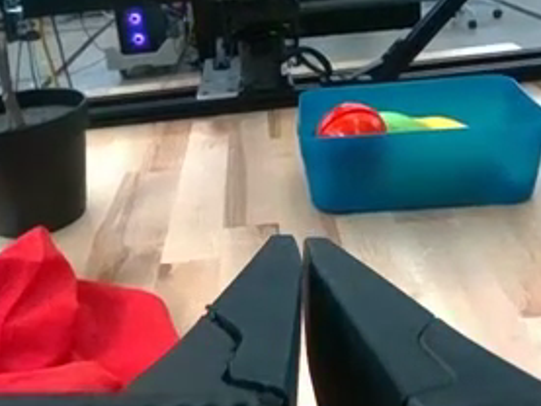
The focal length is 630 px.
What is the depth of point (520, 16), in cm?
325.3
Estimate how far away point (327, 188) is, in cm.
52.0
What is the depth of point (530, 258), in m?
0.440
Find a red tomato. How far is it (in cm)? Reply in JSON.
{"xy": [350, 120], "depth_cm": 52.9}
